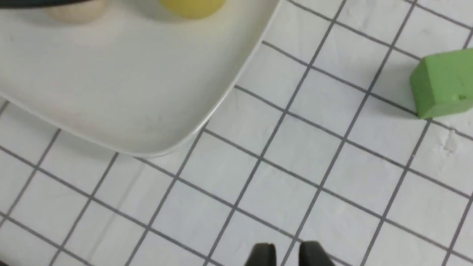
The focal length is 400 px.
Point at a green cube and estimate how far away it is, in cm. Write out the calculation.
Pixel: (449, 90)
Edge pixels: (442, 53), (454, 113)
Apparent size = √((454 − 442)² + (113 − 53)²) = 61 px
True size ≈ 4.3 cm
Depth = focal length × true size ÷ apparent size = 400 × 4.3 ÷ 61 = 28.2 cm
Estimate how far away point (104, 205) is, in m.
0.30
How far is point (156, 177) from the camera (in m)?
0.30
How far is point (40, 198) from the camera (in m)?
0.30
